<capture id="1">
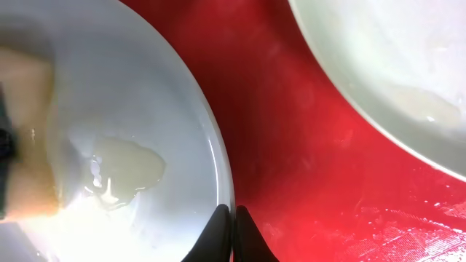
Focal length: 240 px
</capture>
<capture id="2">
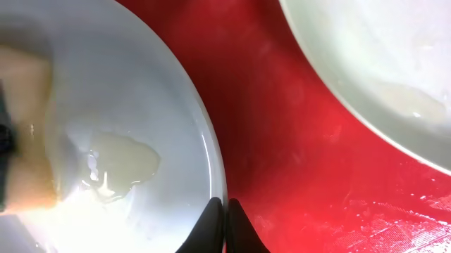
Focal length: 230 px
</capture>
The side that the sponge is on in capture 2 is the left.
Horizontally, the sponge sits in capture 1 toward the left.
